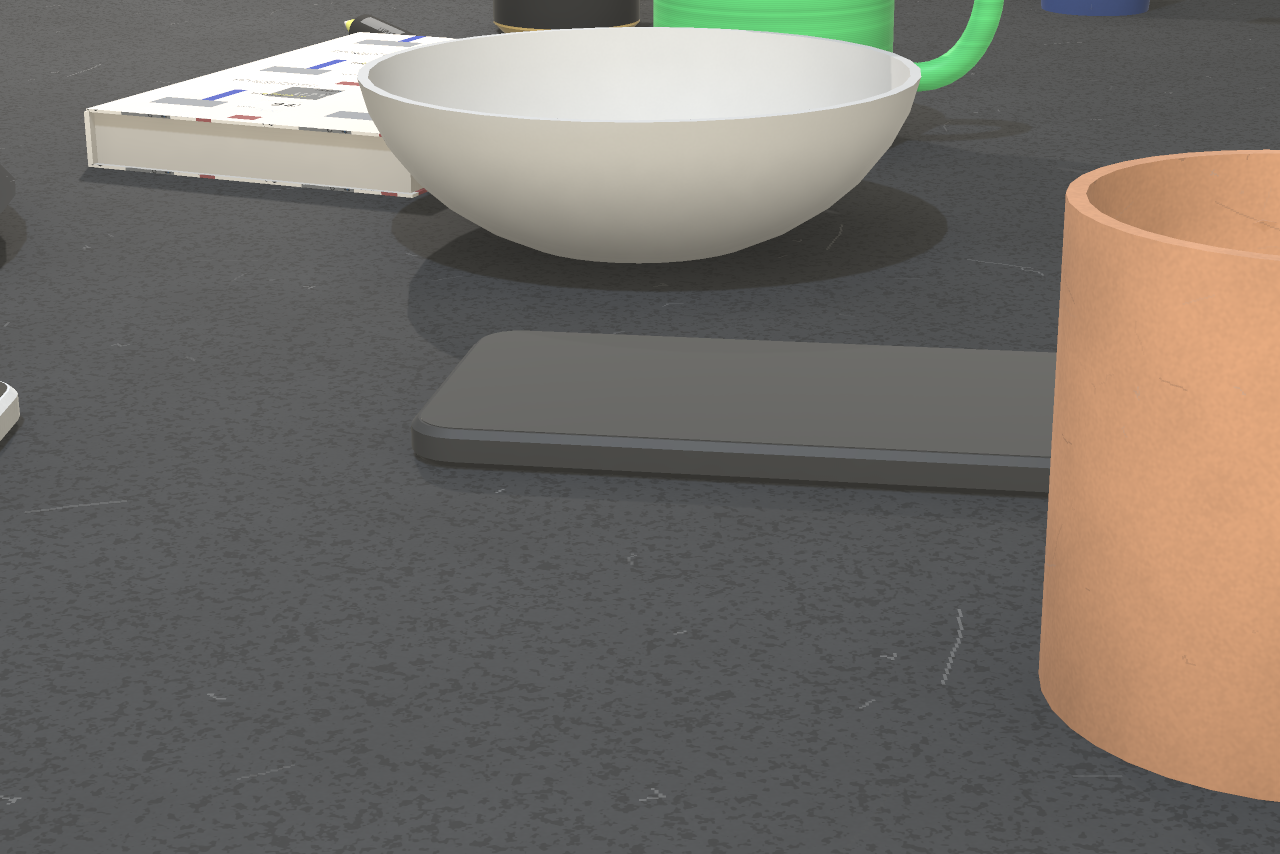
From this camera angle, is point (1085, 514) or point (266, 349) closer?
point (1085, 514)

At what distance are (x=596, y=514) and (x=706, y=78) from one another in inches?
11.79

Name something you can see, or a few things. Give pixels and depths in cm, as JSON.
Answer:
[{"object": "phone", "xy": [747, 412], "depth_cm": 47.0}]

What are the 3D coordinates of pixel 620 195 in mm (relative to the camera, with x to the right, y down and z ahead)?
(-5, -59, 579)

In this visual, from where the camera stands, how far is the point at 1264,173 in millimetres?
370

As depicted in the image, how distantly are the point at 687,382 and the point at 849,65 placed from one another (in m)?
0.219

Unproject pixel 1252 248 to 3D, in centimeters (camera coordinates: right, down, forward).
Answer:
(10.1, -2.9, 37.4)

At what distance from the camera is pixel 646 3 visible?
1101 millimetres

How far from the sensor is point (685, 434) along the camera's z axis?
0.457 metres

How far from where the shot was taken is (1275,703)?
0.321 meters

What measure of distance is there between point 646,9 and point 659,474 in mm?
660

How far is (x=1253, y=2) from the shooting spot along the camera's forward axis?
109.6 cm

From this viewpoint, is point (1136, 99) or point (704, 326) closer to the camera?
point (704, 326)

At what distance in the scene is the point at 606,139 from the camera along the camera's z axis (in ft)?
1.861

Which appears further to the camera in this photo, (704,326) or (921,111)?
(921,111)

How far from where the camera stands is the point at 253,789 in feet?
1.084

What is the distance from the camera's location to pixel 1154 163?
0.363 meters

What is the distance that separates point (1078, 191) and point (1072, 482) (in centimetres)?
4.4
